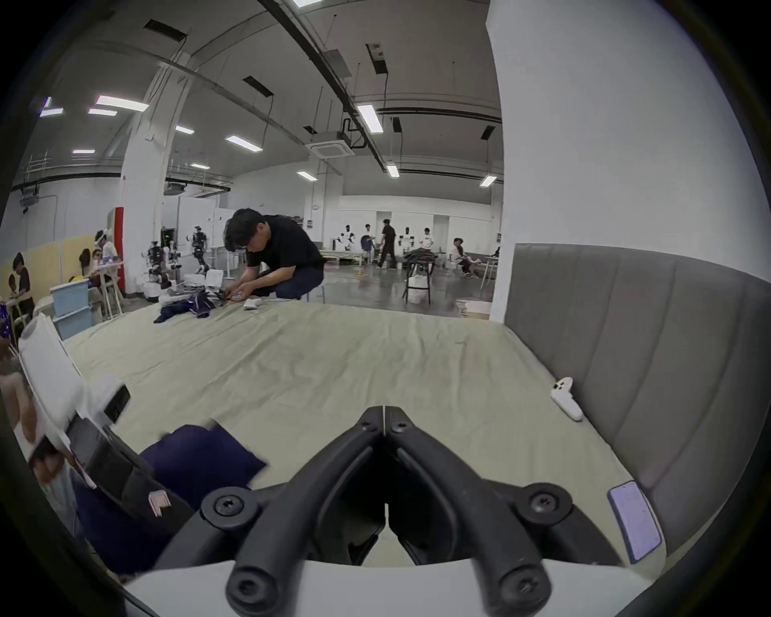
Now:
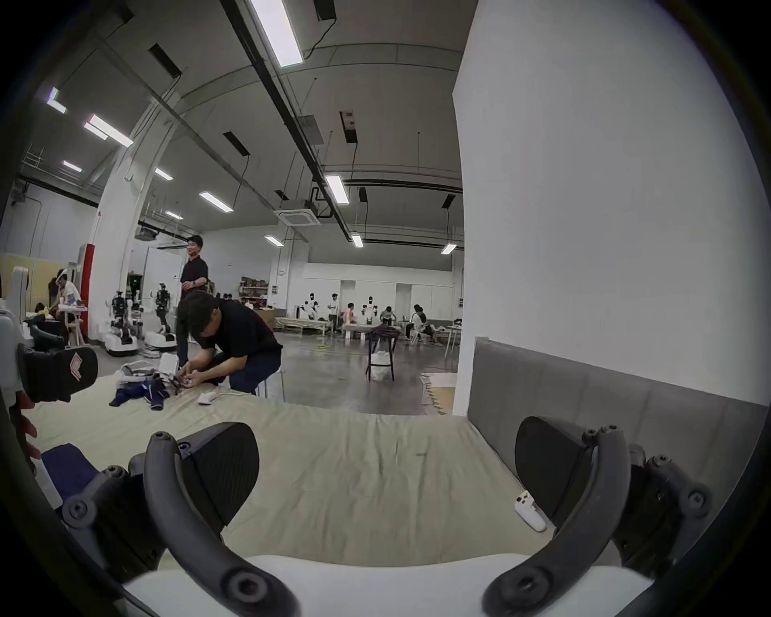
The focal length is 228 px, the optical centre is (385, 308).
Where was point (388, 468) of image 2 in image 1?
[429, 350]
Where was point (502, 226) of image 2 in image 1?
[540, 141]
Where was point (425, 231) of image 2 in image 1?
[463, 162]
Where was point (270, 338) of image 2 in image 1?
[316, 253]
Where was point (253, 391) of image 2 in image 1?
[298, 298]
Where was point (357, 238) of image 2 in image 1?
[392, 168]
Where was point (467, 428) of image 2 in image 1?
[504, 330]
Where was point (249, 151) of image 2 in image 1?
[273, 91]
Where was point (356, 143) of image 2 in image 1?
[386, 73]
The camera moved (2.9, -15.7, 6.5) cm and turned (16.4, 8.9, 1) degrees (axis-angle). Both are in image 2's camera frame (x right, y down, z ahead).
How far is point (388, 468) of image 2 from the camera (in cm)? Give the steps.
Same point in image 1: (429, 350)
Lens distortion: too large to triangulate
Depth by eye ≈ 57.6 cm
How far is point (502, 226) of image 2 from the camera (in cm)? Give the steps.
Same point in image 1: (540, 141)
Lens distortion: too large to triangulate
Depth by eye ≈ 91.4 cm
